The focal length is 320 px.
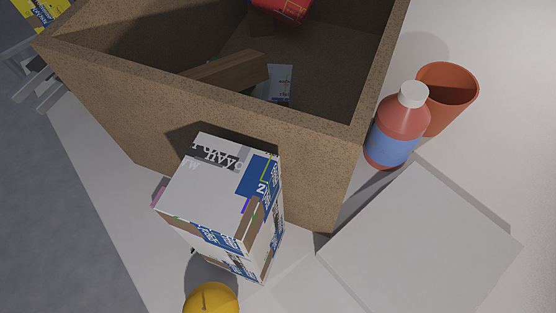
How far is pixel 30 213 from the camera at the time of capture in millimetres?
1312

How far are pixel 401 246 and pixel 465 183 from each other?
0.480ft

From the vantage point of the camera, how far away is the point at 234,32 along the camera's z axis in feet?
1.989

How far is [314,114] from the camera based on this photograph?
502 mm

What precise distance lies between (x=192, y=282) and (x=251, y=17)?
0.434 metres

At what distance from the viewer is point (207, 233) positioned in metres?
0.234

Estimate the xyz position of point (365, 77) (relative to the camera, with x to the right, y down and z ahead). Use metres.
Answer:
(0.146, -0.132, 0.537)

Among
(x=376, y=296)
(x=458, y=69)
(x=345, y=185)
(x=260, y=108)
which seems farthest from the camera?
(x=458, y=69)

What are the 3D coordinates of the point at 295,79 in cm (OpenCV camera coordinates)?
(3.0, -12.9, 54.0)

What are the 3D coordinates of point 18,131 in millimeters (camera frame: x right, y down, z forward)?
(-1227, -116, 1525)

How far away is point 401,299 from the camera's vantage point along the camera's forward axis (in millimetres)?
343

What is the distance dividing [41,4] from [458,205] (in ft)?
2.122

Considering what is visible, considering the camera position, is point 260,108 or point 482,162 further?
point 482,162

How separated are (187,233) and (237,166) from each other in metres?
0.076

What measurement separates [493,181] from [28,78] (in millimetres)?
655

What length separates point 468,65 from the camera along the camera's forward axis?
545 mm

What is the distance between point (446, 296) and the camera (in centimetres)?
34.3

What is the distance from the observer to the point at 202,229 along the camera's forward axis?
0.744ft

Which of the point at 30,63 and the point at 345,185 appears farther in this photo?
the point at 30,63

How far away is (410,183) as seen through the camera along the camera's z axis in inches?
16.13

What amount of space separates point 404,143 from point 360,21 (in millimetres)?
296

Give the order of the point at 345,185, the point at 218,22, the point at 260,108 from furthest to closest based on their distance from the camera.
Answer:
the point at 218,22 > the point at 345,185 > the point at 260,108
